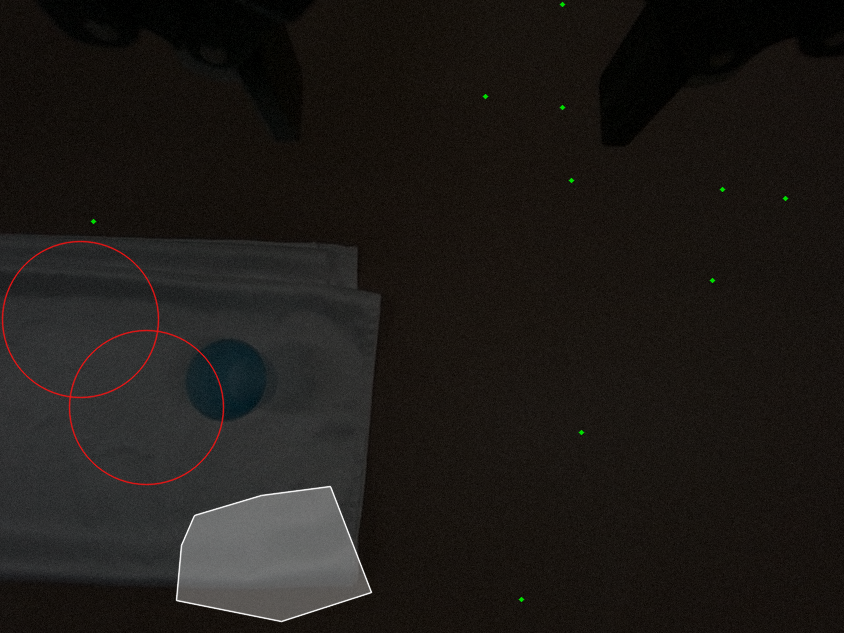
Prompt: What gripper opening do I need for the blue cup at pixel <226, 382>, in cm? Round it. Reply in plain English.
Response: A gripper closing on the blue cup at pixel <226, 382> needs an opening of about 7 centimeters.

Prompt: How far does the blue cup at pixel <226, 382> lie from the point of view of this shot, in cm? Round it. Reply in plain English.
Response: The camera sees the blue cup at pixel <226, 382> at a depth of 47 centimeters.

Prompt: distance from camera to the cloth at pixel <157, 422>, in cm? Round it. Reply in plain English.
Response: The scene depth at the cloth at pixel <157, 422> is 54 centimeters.

